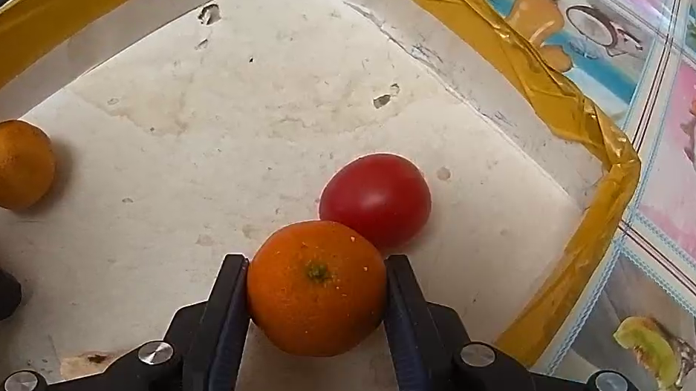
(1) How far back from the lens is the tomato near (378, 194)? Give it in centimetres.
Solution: The tomato near (378, 194) sits about 13 centimetres away.
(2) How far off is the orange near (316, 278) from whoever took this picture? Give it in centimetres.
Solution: It's 10 centimetres away.
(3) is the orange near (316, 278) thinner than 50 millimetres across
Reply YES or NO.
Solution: YES
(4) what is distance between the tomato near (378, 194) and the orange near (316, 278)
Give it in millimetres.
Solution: About 35 millimetres apart.
